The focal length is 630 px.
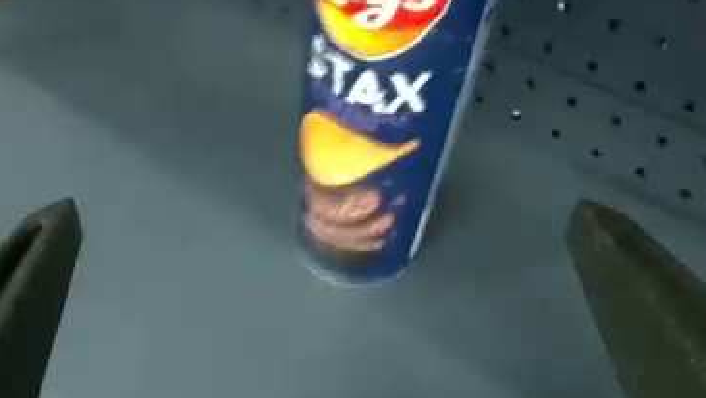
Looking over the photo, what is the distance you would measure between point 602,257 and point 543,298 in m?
0.220

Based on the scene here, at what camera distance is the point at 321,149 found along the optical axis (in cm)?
25.5

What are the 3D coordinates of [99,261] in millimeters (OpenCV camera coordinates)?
(-128, 32, 309)

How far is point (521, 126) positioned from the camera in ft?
1.294

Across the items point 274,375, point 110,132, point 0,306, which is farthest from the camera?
point 110,132

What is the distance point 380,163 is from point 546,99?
16.8cm

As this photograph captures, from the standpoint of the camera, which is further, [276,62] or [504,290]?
[276,62]

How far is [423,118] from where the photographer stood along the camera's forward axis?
234mm

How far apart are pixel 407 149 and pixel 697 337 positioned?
16.0cm

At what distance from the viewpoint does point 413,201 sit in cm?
27.3

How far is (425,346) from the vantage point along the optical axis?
0.299 metres

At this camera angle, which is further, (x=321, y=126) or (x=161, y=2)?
(x=161, y=2)

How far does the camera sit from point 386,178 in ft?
0.838

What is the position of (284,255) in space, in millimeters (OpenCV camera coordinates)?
(-35, 30, 328)

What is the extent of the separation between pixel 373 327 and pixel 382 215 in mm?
61

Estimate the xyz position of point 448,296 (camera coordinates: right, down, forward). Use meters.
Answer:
(0.047, 0.049, 0.320)

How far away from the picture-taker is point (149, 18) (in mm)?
455

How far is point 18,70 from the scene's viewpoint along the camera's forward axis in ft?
1.314

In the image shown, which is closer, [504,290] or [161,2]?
[504,290]

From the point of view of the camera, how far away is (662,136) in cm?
35.8

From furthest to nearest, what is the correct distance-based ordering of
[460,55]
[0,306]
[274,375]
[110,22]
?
[110,22], [274,375], [460,55], [0,306]

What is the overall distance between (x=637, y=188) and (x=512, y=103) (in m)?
0.083
